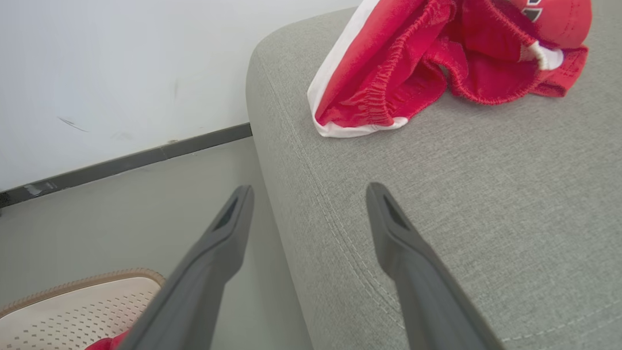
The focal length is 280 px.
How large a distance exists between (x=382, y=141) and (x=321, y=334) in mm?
171

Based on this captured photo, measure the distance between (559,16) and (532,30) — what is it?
16 millimetres

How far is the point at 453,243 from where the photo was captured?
18.3 cm

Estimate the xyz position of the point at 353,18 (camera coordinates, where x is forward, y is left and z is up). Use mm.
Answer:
(253, -36, 131)

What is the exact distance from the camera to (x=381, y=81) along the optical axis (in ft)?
0.703

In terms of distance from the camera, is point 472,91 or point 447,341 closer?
point 447,341

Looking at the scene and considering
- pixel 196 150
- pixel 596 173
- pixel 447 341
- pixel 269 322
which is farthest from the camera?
pixel 196 150

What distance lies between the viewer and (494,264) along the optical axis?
174mm

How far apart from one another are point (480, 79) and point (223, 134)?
735 millimetres

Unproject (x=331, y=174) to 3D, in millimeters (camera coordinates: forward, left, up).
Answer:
(243, -17, 0)

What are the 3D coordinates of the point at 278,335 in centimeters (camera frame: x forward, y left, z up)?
(48.4, 5.8, -29.3)

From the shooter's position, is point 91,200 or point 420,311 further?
point 91,200

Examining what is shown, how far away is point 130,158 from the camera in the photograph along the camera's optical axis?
0.805m

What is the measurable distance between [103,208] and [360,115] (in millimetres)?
784

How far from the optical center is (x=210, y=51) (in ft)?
2.314

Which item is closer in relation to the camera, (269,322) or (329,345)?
(329,345)

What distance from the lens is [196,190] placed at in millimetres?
757

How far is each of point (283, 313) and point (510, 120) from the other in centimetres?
46.3

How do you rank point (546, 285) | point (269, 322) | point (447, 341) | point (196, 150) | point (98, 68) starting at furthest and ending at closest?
point (196, 150) > point (98, 68) > point (269, 322) > point (546, 285) > point (447, 341)

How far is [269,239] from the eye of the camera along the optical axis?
0.633 meters

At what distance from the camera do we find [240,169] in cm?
80.8

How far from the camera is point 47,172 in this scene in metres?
0.749

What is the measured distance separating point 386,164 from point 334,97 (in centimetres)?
7.2
